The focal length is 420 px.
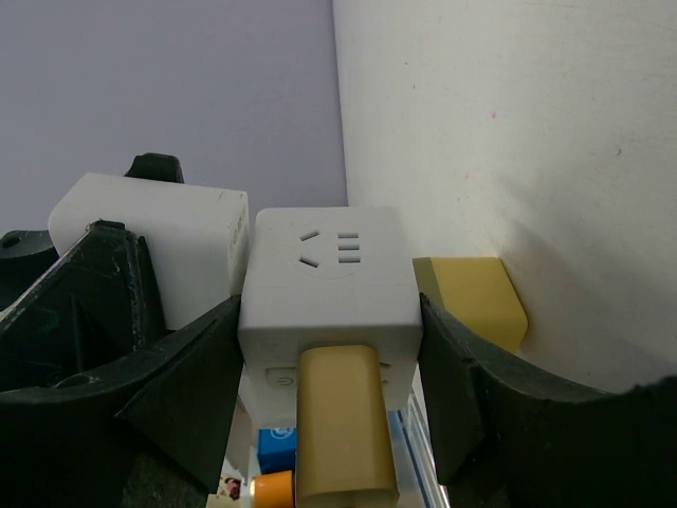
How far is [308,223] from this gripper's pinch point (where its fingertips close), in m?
0.030

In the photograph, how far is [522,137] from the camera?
0.484 feet

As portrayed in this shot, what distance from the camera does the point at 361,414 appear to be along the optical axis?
0.111m

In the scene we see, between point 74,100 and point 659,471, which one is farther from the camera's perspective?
point 74,100

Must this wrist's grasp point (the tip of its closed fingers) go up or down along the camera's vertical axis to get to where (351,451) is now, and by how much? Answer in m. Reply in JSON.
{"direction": "down", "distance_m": 0.032}

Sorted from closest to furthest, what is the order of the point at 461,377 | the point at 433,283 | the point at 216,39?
the point at 461,377
the point at 433,283
the point at 216,39

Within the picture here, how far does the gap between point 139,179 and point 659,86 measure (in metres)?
0.150

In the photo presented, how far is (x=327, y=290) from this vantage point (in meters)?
0.131

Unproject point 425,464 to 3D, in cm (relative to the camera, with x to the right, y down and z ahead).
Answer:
(7.2, 19.4, 37.7)

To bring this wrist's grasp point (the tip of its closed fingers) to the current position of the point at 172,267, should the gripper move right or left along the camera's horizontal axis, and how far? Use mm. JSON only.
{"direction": "left", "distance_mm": 51}

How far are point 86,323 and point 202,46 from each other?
687 mm

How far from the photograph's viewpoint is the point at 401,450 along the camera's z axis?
0.479 m

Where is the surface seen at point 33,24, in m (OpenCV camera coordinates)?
(-0.495, -0.358, 0.647)

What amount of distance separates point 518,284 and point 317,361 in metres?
0.089

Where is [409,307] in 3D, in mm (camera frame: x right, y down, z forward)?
(19, 17, 127)

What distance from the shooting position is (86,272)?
0.127 m

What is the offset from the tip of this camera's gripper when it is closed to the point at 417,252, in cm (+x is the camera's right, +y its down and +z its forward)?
(5.9, -1.8, 16.6)

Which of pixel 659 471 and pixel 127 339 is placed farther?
pixel 127 339

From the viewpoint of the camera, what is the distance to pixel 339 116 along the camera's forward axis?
77.5 cm

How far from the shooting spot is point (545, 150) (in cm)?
13.5

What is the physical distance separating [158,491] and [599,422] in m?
0.079

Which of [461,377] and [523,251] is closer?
[461,377]

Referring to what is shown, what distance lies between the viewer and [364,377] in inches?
4.66

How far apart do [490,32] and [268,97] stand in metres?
0.645

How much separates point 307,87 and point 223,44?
15.5 centimetres

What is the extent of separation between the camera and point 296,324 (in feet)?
0.403

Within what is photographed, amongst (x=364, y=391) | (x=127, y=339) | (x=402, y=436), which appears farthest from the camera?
(x=402, y=436)
